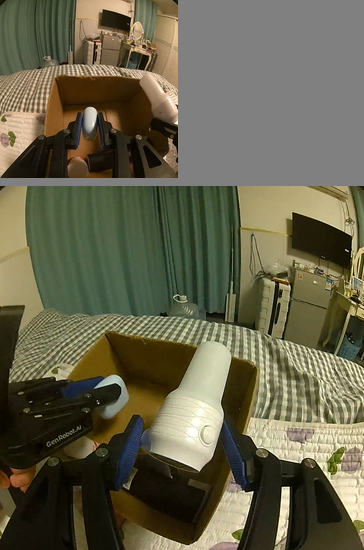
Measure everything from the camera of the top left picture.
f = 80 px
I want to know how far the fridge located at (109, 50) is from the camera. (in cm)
Approx. 157.2 centimetres
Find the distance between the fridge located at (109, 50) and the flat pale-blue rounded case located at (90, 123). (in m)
Approx. 1.745 metres
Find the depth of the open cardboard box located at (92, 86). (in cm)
Approx. 17.9 centimetres
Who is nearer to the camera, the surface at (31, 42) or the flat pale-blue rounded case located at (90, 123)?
The flat pale-blue rounded case located at (90, 123)
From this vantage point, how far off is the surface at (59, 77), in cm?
Approx. 14.7 centimetres
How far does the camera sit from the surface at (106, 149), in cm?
Approx. 6.0 centimetres
